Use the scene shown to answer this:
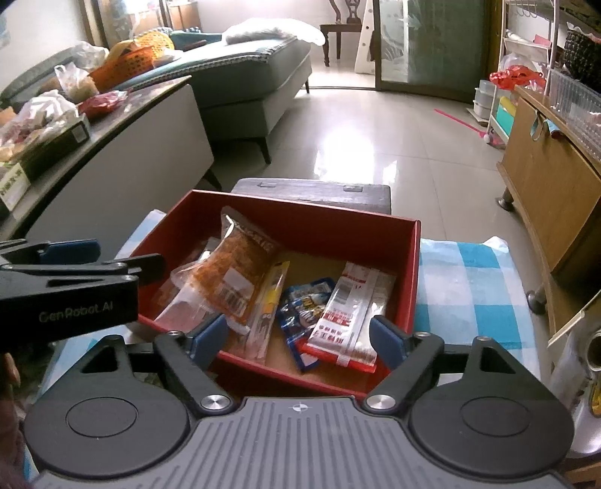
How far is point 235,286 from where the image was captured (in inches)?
10.73

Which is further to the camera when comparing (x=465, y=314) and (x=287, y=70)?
(x=287, y=70)

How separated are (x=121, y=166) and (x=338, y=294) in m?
0.499

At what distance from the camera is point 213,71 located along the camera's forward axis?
0.680 m

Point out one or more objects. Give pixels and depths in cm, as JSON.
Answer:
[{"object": "red box", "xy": [301, 225], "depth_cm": 31.4}, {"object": "orange packet", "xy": [240, 266], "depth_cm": 28.6}]

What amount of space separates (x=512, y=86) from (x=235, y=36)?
1098 millimetres

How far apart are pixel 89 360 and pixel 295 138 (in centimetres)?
117.6

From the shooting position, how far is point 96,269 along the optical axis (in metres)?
0.108

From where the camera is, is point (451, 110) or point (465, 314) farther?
point (451, 110)

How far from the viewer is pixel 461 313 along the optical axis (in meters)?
0.260

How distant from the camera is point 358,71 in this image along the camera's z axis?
1.804 meters

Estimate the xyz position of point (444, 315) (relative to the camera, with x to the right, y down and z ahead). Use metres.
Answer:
(0.151, 0.063, 0.262)

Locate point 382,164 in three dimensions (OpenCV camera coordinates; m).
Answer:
(0.292, -0.322, 0.930)

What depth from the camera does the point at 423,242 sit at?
1.104ft

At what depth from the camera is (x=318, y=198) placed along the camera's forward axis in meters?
0.442

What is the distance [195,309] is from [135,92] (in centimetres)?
75.6

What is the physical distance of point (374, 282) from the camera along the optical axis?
283mm
